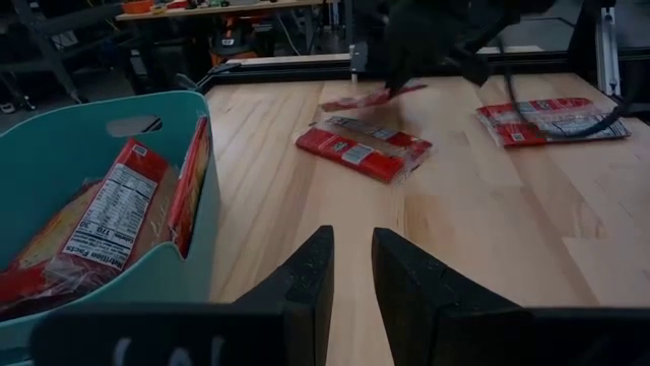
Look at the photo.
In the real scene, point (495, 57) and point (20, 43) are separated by 180 inches, point to point.
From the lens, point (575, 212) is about 13 inches away.
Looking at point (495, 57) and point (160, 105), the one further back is point (495, 57).
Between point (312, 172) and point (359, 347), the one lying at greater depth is point (312, 172).
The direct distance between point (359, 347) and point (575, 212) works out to 10 inches.
